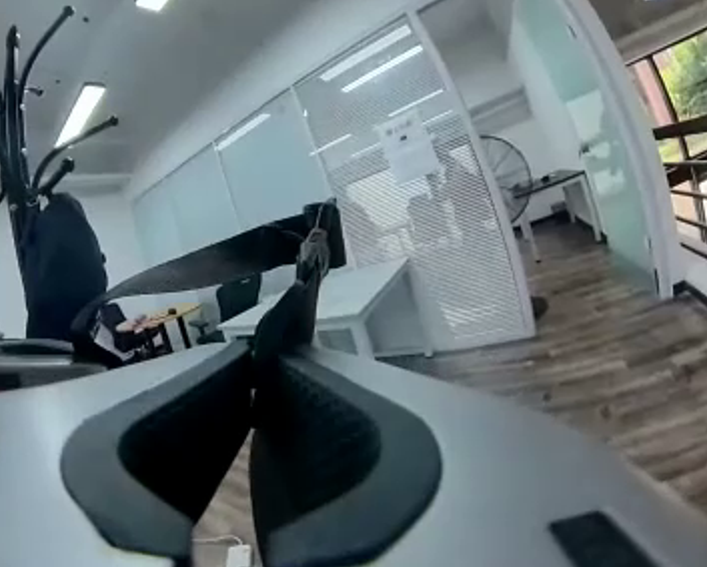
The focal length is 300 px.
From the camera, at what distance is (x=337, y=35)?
192.8 cm

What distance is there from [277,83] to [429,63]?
1.356 metres

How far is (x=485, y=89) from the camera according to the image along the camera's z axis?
2486 mm

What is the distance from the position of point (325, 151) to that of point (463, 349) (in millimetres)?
1922

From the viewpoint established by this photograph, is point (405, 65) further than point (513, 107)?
No

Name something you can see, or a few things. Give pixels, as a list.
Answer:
- buckle [281,307]

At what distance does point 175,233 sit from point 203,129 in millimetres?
1468

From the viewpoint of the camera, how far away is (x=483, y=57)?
7.567 ft

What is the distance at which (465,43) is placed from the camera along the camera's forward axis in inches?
84.04

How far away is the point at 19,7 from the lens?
2.595 ft

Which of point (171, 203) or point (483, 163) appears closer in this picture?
point (483, 163)

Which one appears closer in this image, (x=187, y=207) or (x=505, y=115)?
(x=505, y=115)

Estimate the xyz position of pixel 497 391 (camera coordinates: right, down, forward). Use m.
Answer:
(0.867, 0.660, 1.862)

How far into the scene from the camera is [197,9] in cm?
183.8

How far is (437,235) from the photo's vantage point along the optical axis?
2.263m

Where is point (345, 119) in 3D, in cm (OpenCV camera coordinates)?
(-1.1, -128.1, 218.2)

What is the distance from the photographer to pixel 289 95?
2265 millimetres

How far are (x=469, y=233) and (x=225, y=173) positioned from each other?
93.79 inches
